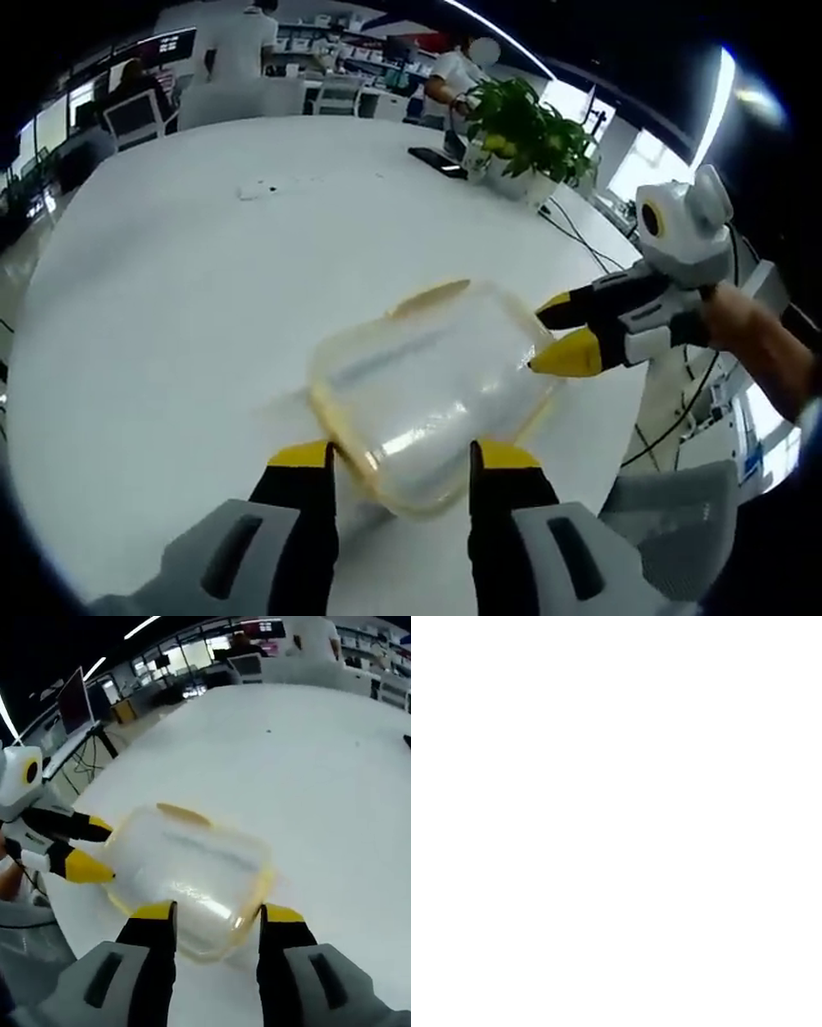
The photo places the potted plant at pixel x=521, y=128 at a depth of 48.7 cm.
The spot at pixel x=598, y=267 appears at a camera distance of 59.0 cm.
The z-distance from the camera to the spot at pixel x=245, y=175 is 34.7 cm.
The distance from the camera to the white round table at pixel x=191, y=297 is 19.6 cm.
